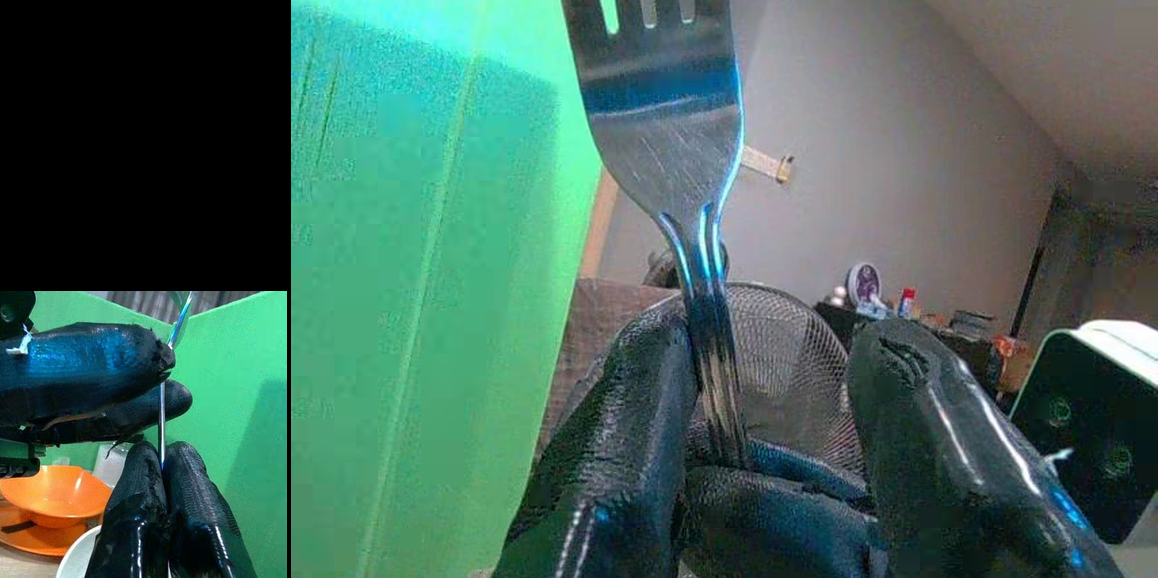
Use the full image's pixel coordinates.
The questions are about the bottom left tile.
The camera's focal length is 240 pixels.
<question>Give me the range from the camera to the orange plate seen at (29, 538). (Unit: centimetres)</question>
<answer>34.6 cm.</answer>
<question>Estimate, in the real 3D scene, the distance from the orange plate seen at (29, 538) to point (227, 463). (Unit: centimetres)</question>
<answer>31.3 cm.</answer>
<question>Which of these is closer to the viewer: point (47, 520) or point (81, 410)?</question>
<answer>Point (81, 410).</answer>
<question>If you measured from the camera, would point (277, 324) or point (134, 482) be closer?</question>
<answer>Point (134, 482).</answer>
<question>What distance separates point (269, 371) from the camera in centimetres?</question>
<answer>33.8 cm.</answer>
